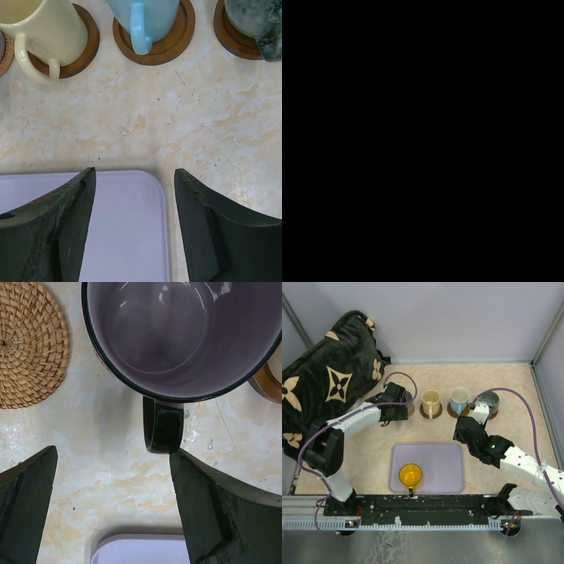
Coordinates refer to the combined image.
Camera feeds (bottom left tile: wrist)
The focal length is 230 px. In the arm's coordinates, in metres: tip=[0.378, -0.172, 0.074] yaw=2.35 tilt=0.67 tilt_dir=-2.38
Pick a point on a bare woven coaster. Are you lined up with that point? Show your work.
Bare woven coaster: pixel (0, 341)
Spot straight below the gripper: (113, 432)
Error right in the picture ≈ -0.087 m
Error up in the picture ≈ 0.077 m
Picture right, in the arm's axes = (cos(yaw), sin(yaw)) = (cos(2.35), sin(2.35)) = (-0.703, 0.711)
Picture up, in the arm's axes = (-sin(yaw), cos(yaw)) = (-0.711, -0.703)
Move = error right * picture right + error up * picture up = -0.087 * (-0.703, 0.711) + 0.077 * (-0.711, -0.703) = (0.006, -0.116) m
Target = tip + move = (0.378, -0.172) + (0.006, -0.116) = (0.384, -0.288) m
Distance to move = sqrt(0.006^2 + (-0.116)^2) = 0.116 m
Lined up (within 0.02 m)? 0.116 >= 0.02, so no
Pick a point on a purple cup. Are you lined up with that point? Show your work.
Purple cup: pixel (185, 335)
Spot straight below the gripper: (113, 432)
Error right in the picture ≈ 0.051 m
Error up in the picture ≈ 0.077 m
Picture right, in the arm's axes = (cos(yaw), sin(yaw)) = (cos(2.35), sin(2.35)) = (-0.703, 0.711)
Picture up, in the arm's axes = (-sin(yaw), cos(yaw)) = (-0.711, -0.703)
Move = error right * picture right + error up * picture up = 0.051 * (-0.703, 0.711) + 0.077 * (-0.711, -0.703) = (-0.091, -0.018) m
Target = tip + move = (0.378, -0.172) + (-0.091, -0.018) = (0.287, -0.190) m
Distance to move = sqrt((-0.091)^2 + (-0.018)^2) = 0.093 m
Lined up (within 0.02 m)? 0.093 >= 0.02, so no
